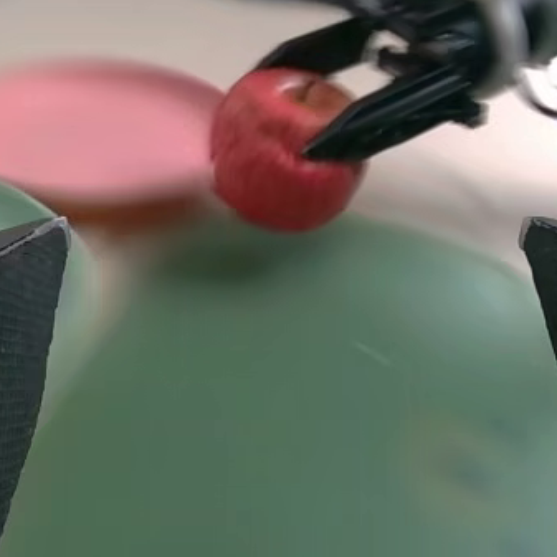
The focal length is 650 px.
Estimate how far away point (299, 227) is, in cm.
30.2
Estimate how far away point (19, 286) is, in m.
0.081
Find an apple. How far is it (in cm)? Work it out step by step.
Position in the image: (275, 108)
Endpoints: (286, 70), (286, 230)
Size in the image = 230 - 70 = 160 px
True size ≈ 7.5 cm
Depth = focal length * true size / size in the image = 650 * 7.5 / 160 = 30.5 cm
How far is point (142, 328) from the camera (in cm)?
28.4
